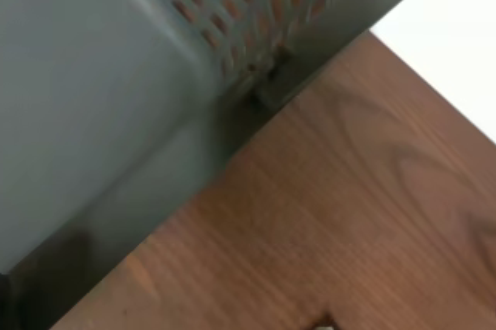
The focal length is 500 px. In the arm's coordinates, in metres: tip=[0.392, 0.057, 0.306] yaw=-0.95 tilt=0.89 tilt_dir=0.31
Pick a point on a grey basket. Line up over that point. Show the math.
Grey basket: at (8, 102)
Going straight down, the gripper lands at: (100, 319)
Error right in the image ≈ -0.084 m
Error up in the image ≈ 0.146 m
Image right, in the arm's axes = (cos(yaw), sin(yaw)) = (cos(-0.95), sin(-0.95)) = (0.582, -0.813)
Image up, in the arm's axes = (-sin(yaw), cos(yaw)) = (0.813, 0.582)
Move = error right × image right + error up × image up = -0.084 × (0.582, -0.813) + 0.146 × (0.813, 0.582) = (0.070, 0.153) m
New position = tip + move = (0.392, 0.057) + (0.070, 0.153) = (0.462, 0.210) m
Distance to move = √(0.070² + 0.153²) = 0.168 m
Lined up before the move (within 0.02 m)? 0.168 ≥ 0.02, so no
